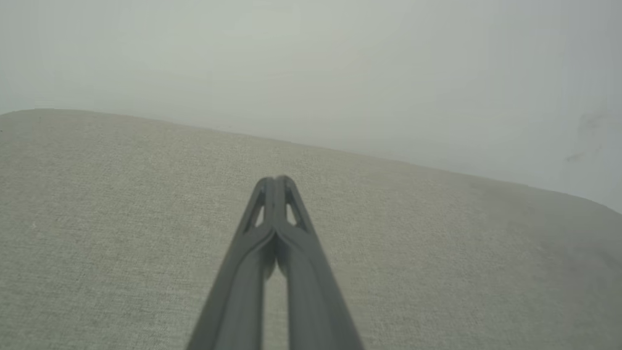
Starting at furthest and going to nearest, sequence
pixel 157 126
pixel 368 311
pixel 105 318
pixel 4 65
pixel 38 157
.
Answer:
pixel 4 65, pixel 157 126, pixel 38 157, pixel 368 311, pixel 105 318

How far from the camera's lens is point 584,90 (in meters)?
0.700

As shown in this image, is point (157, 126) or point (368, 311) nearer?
point (368, 311)

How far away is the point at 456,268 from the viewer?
30.8cm

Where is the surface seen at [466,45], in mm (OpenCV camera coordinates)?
(315, -263, 618)

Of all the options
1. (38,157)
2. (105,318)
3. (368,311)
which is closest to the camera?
(105,318)

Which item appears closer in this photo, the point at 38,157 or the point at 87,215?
the point at 87,215

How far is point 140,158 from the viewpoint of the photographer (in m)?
0.341

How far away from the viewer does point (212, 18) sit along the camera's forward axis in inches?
21.29

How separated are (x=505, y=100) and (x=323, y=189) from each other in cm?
56.1

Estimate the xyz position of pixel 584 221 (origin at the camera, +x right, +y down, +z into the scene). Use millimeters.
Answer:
(425, 73, 485)

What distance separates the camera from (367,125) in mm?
687

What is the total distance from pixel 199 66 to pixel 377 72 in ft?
1.189

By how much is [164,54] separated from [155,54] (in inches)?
0.72

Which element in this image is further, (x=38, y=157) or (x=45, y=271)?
(x=38, y=157)

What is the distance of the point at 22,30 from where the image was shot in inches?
20.25

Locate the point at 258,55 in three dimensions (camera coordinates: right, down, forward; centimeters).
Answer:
(-10.4, -23.7, 58.4)

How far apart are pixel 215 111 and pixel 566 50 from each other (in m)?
0.757

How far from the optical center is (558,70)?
0.668 metres

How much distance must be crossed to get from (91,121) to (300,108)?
385mm

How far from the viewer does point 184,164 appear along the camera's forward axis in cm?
35.1

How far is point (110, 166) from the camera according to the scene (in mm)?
315

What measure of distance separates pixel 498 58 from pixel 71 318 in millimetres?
785
